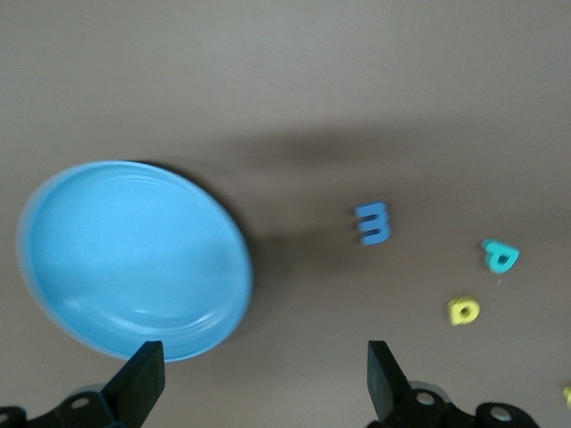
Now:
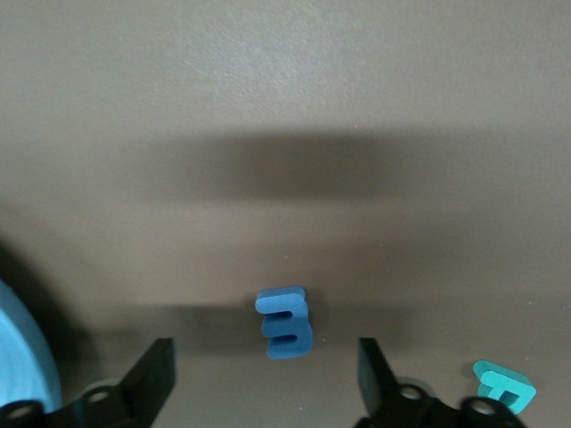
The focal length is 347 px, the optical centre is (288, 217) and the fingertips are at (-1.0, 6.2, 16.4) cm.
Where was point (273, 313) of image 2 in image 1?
[366, 216]
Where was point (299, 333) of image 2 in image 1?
[381, 228]
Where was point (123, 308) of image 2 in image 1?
[277, 231]
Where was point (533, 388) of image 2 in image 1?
[517, 250]
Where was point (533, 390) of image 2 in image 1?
[518, 252]
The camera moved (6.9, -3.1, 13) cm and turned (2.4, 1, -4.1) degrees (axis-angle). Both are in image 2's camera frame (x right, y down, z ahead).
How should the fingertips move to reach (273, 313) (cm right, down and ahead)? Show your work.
Same point in image 1: (366, 216)
Lens distortion: small
Corrected for the turn = (366, 216) rotated by (-2.4, -1, 4.1) degrees = (359, 236)
Disparity in x = 359 - 273 = 86 px
Pixels from centre = 359 - 288 = 71 px
Depth = (focal length * move right - pixels from centre * move ahead) / disparity = (347 * 6.9 - 71 * 13) / 86 = (2394.3 - 923) / 86 = 1471.3 / 86 = 17.1 cm
Right of the camera = (x - centre x) * depth / focal length = (273 - 288) * 17.1 / 347 = -0.7 cm
Down from the camera = (y - centre y) * depth / focal length = (313 - 217) * 17.1 / 347 = 4.7 cm
Offset = (right, down, depth) - fingertips = (-0.7, 4.7, 17.1) - (-1.0, 6.2, 16.4) = (0.3, -1.5, 0.7) cm
Is that point where the fingertips would close? maybe
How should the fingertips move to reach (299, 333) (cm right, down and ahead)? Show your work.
Same point in image 1: (381, 228)
Lens distortion: small
Corrected for the turn = (381, 228) rotated by (-2.4, -1, 4.1) degrees = (373, 249)
Disparity in y = 249 - 333 = -84 px
Pixels from centre = 249 - 217 = 32 px
Depth = (focal length * move down - pixels from centre * move ahead) / disparity = (347 * (-3.1) - 32 * 13) / (-84) = (-1075.7 - 416) / (-84) = -1491.7 / (-84) = 17.8 cm
Right of the camera = (x - centre x) * depth / focal length = (299 - 288) * 17.8 / 347 = 0.6 cm
Down from the camera = (y - centre y) * depth / focal length = (333 - 217) * 17.8 / 347 = 6.0 cm
Offset = (right, down, depth) - fingertips = (0.6, 6.0, 17.8) - (-1.0, 6.2, 16.4) = (1.6, -0.2, 1.4) cm
Is that point where the fingertips would close? maybe
